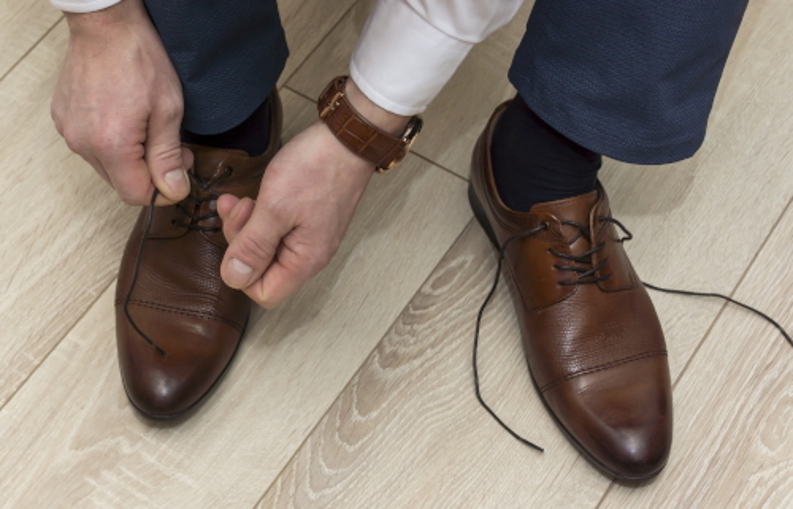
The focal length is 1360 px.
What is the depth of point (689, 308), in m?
0.950
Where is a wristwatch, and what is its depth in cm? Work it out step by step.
Position in the image: (363, 129)
Edge pixels: (319, 97), (403, 157)
Size in the image = √((403 − 319)² + (157 − 97)²) = 103 px
Real size ≈ 6.3 cm
Depth = focal length × real size / size in the image = 1360 × 6.3 / 103 = 83.2 cm
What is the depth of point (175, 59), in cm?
81.5
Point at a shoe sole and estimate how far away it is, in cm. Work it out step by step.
Position in the image: (544, 403)
Edge pixels: (471, 172), (620, 479)
Size in the image = √((620 − 471)² + (479 − 172)²) = 341 px
Real size ≈ 24.5 cm
Depth = focal length × real size / size in the image = 1360 × 24.5 / 341 = 97.7 cm
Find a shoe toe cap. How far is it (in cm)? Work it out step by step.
Position in the image: (619, 416)
Edge pixels: (565, 381), (670, 447)
Size in the image = √((670 − 565)² + (447 − 381)²) = 124 px
Real size ≈ 8.0 cm
Depth = focal length × real size / size in the image = 1360 × 8.0 / 124 = 87.7 cm
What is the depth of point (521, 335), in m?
0.942
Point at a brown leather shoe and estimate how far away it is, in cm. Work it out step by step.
Position in the image: (584, 322)
Edge pixels: (492, 116), (651, 474)
Size in the image = √((651 − 492)² + (474 − 116)²) = 392 px
Real size ≈ 25.8 cm
Depth = focal length × real size / size in the image = 1360 × 25.8 / 392 = 89.5 cm
